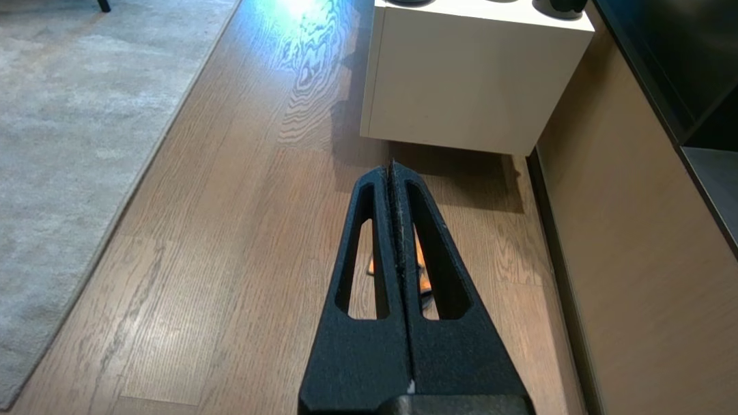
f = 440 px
**Compute the depth difference, the point at (153,19) minus the point at (93,278).**
22.0 inches.

**From where this photo was taken, how far away is the point at (119,21)?**
52.4 inches.

**From the camera's point of view, how much farther is the point at (308,97) than the point at (272,166)?**
6.8 inches.

**how far away is the point at (60,59) from the camera in this shot**
46.6 inches.

**Is the separation between the point at (257,151) and the camera under 20 inches? Yes or no?**
No.

**What's the straight distance from the point at (308,97) over to the point at (93,278)?**
27.0 inches.

